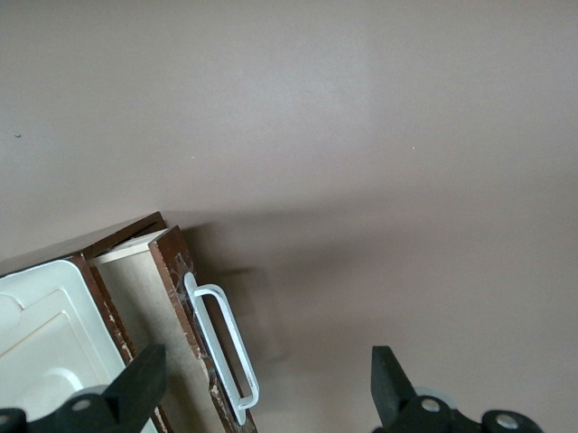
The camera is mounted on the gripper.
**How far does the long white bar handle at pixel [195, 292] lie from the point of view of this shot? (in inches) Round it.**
Approximately 16 inches

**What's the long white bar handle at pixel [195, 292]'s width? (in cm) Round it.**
Approximately 4 centimeters

